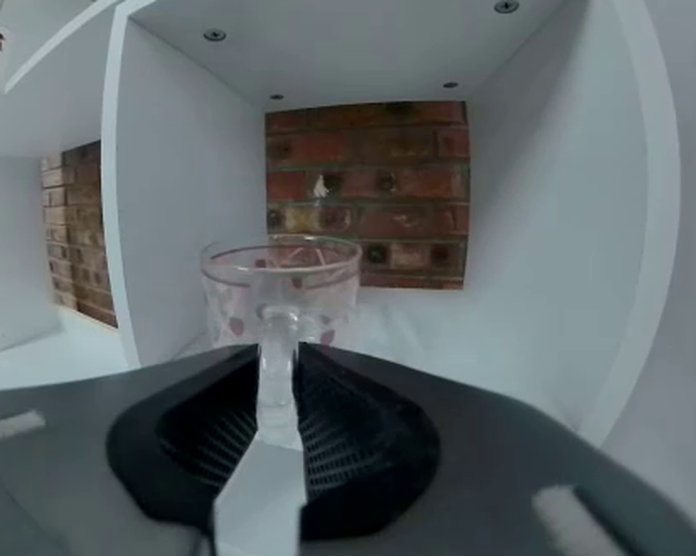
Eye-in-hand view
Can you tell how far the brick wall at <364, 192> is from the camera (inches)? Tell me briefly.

Measured from the camera, the brick wall at <364, 192> is 15.3 in away.

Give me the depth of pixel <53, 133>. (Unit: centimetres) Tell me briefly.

Measured from the camera, pixel <53, 133> is 20.8 cm away.

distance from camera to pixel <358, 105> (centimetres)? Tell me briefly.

Relative to the camera, pixel <358, 105> sits at a depth of 34.5 cm.

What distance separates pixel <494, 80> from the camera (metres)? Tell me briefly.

The depth of pixel <494, 80> is 0.188 m.

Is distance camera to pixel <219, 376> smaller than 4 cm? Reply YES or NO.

NO.

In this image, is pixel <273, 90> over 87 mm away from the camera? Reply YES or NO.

YES.

